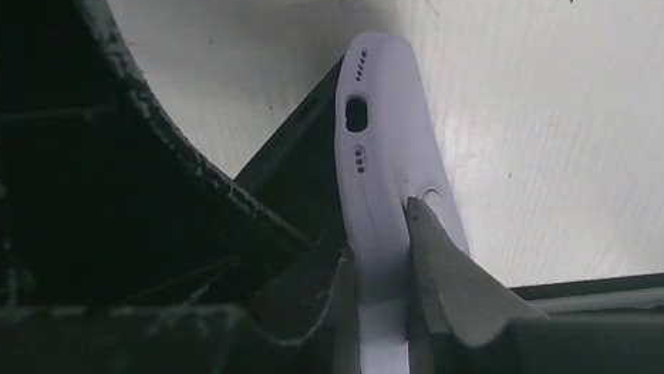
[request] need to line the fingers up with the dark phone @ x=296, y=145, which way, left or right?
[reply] left
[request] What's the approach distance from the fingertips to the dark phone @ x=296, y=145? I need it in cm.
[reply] about 0.6 centimetres
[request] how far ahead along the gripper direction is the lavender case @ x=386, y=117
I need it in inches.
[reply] about 0.3 inches
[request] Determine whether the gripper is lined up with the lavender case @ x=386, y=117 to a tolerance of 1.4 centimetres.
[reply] no
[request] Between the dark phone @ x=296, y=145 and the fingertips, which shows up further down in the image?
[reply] the fingertips
